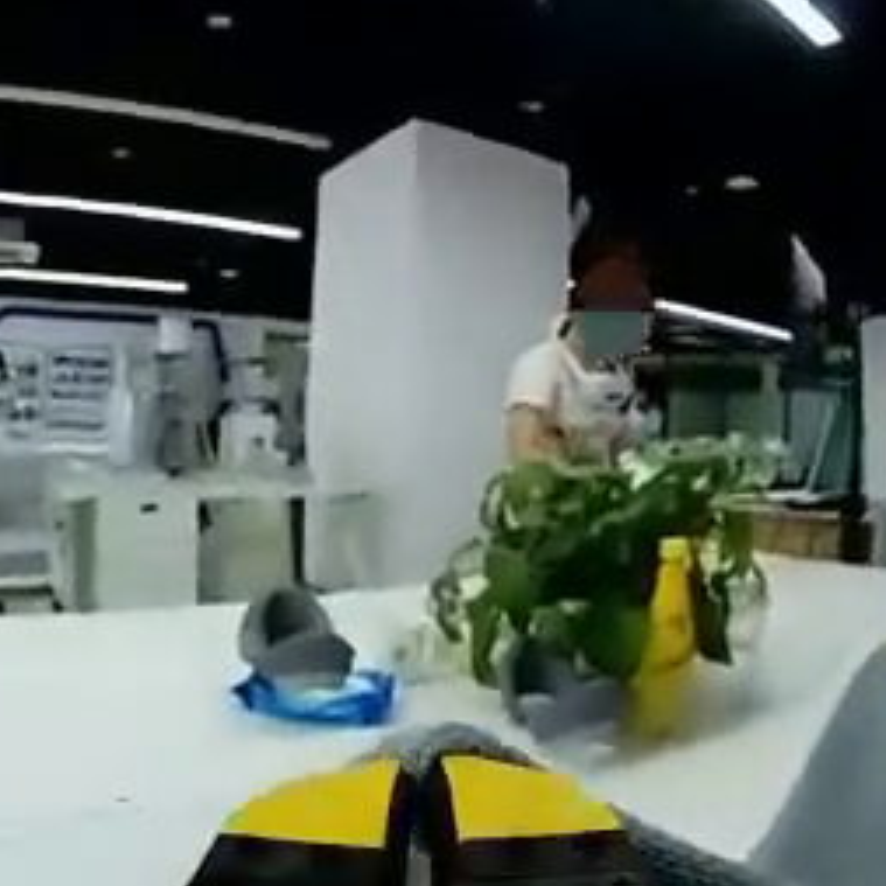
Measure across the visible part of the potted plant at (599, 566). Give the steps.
Actual size: about 37.6 cm
Endpoints: (441, 577), (752, 557)
Size in the image = sqrt((752 - 441)^2 + (577 - 557)^2) = 312 px
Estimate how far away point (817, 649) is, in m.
0.98
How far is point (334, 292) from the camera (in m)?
4.14
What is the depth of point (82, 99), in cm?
335.1
